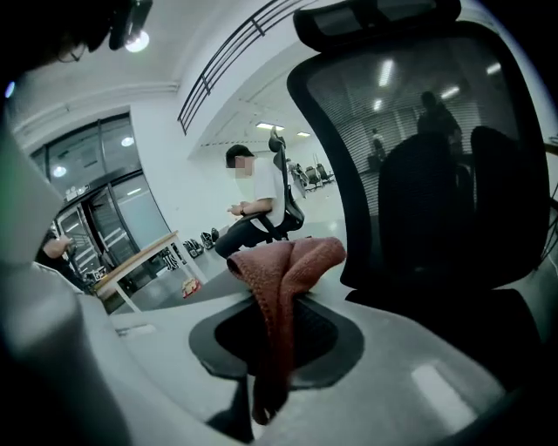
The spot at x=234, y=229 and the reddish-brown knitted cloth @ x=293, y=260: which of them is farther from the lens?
The spot at x=234, y=229.
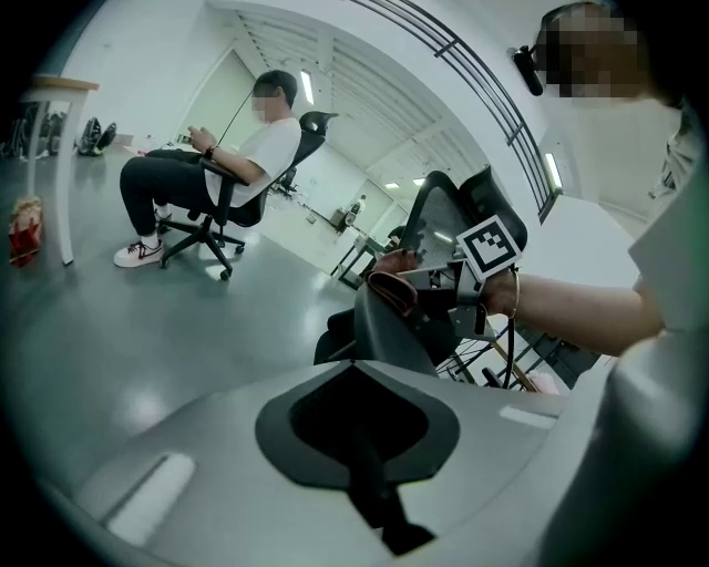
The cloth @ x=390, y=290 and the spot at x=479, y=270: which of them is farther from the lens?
The cloth @ x=390, y=290.
